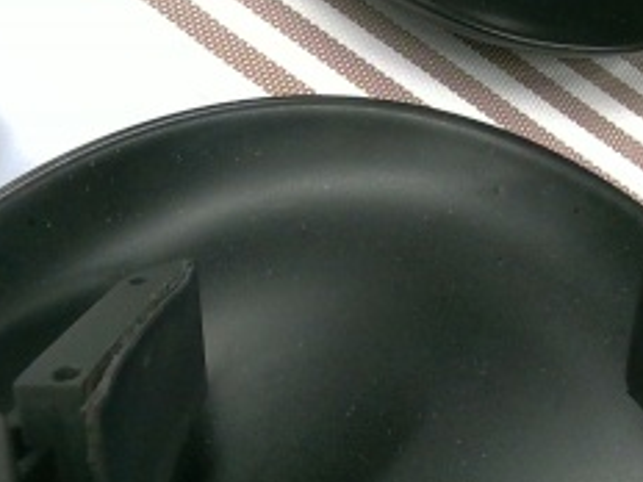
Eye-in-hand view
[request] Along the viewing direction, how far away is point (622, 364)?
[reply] roughly 141 millimeters
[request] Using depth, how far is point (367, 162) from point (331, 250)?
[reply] roughly 23 millimeters
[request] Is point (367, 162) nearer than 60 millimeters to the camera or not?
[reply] no
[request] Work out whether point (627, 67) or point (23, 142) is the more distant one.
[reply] point (627, 67)
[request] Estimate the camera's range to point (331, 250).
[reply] roughly 141 millimeters
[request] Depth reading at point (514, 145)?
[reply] roughly 146 millimeters
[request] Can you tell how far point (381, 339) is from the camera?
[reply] roughly 137 millimeters
